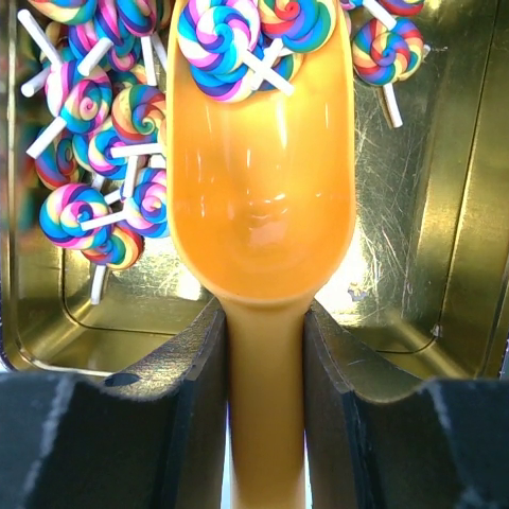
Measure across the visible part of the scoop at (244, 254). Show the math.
True size ~ 4.5 cm
Edges: (180, 255), (343, 253)
Apparent size = sqrt((343 - 180)**2 + (255 - 253)**2) = 163 px
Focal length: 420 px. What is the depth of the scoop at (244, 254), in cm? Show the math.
Distance = focal length * true size / apparent size = 420 * 4.5 / 163 = 11.6 cm
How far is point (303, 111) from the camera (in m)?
0.125
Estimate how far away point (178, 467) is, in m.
0.063
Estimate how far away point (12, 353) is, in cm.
14.3
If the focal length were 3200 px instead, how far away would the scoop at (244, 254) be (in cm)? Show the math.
Distance = focal length * true size / apparent size = 3200 * 4.5 / 163 = 88.3 cm
